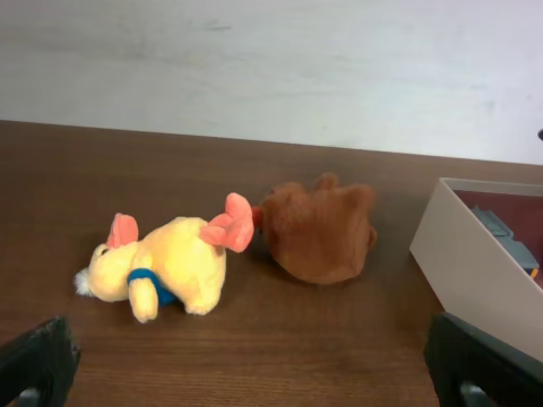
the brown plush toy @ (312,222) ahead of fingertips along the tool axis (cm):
21.7
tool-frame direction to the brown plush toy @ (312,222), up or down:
down
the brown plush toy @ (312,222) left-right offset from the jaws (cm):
right by 5.1
